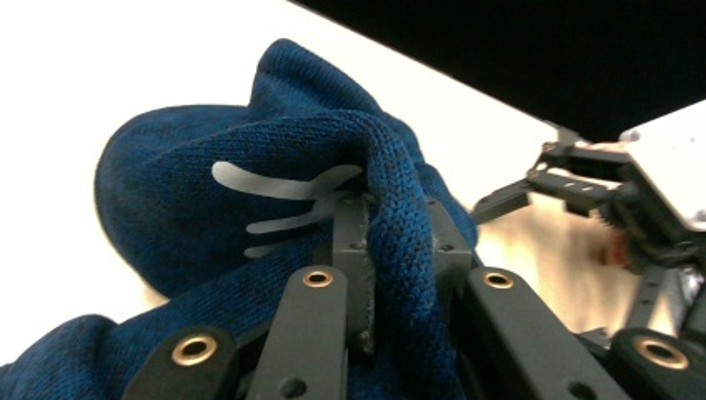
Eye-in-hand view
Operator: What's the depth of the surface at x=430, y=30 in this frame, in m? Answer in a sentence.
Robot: Relative to the camera, the surface at x=430, y=30 sits at a depth of 1.034 meters.
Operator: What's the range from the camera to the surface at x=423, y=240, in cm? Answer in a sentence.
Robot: From the lens, the surface at x=423, y=240 is about 7.8 centimeters away.
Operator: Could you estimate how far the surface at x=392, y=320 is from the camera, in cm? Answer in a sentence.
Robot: The surface at x=392, y=320 is at a depth of 7.8 centimeters.
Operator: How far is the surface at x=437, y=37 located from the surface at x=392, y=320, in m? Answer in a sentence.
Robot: The 3D distance between the surface at x=437, y=37 and the surface at x=392, y=320 comes to 1.109 meters.
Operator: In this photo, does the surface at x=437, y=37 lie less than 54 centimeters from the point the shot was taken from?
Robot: No
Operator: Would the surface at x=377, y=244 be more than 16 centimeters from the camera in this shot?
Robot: No
